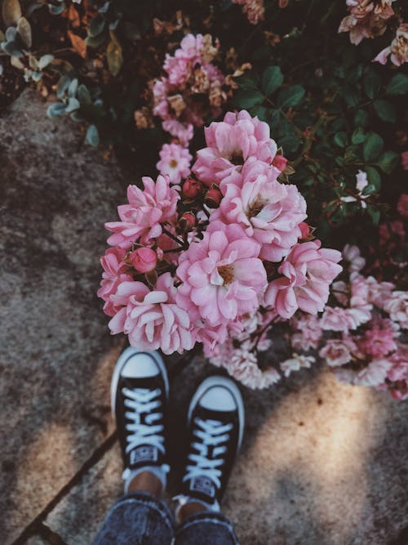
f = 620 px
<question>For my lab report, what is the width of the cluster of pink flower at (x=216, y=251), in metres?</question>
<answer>0.183</answer>
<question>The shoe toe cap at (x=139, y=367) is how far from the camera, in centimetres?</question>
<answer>88.7</answer>
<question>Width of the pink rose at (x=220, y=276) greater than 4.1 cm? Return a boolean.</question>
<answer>True</answer>
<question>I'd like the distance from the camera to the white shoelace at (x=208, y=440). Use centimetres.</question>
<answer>89.7</answer>
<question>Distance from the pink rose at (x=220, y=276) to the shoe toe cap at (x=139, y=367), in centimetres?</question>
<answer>43.0</answer>
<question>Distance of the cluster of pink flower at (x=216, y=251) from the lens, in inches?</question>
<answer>19.3</answer>
